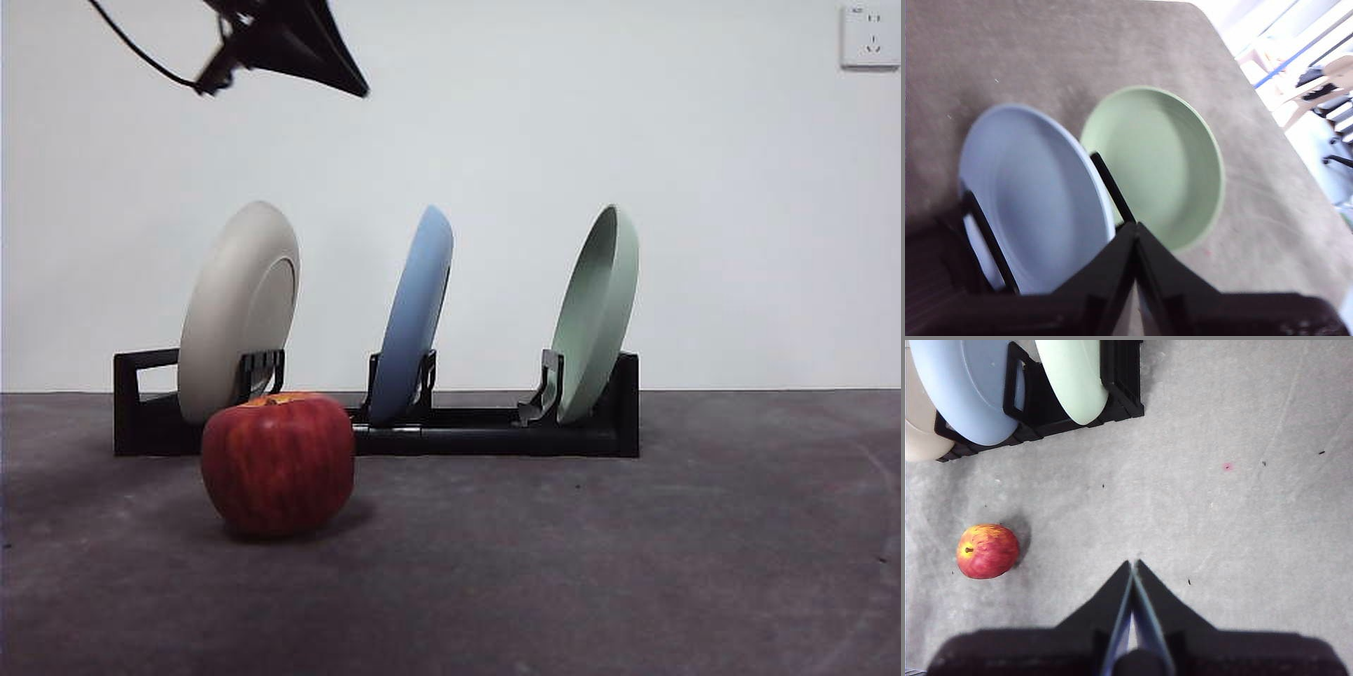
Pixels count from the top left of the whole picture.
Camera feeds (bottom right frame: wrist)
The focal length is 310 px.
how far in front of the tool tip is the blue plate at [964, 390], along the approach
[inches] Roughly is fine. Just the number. 10
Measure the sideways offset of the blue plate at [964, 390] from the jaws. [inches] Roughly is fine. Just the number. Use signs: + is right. -7
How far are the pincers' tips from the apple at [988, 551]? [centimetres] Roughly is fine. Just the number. 33
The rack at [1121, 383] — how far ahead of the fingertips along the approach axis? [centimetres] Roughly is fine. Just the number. 26
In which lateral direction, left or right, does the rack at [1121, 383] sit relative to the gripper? left
